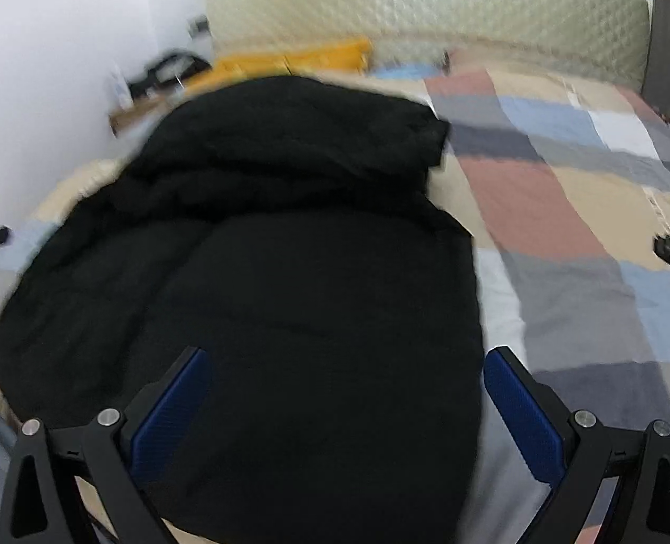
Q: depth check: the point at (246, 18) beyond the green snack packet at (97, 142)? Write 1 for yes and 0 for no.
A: I'd need a view that shows the green snack packet, and this one doesn't.
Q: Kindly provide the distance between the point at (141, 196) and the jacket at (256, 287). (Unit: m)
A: 0.236 metres
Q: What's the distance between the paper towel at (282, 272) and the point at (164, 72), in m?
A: I don't see the paper towel anywhere in the frame.
